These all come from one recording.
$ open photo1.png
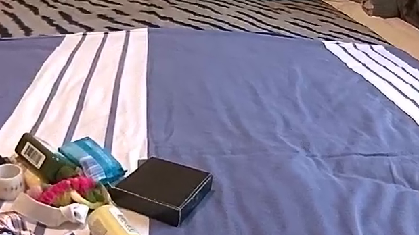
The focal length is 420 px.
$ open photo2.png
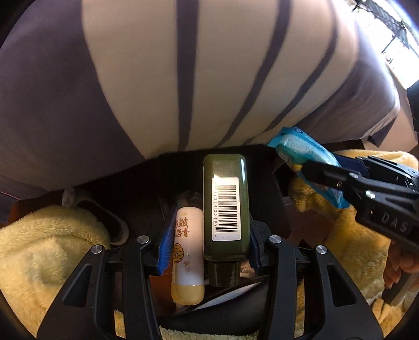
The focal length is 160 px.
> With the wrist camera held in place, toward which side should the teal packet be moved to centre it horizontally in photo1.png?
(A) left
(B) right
B
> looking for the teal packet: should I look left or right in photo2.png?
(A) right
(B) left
A
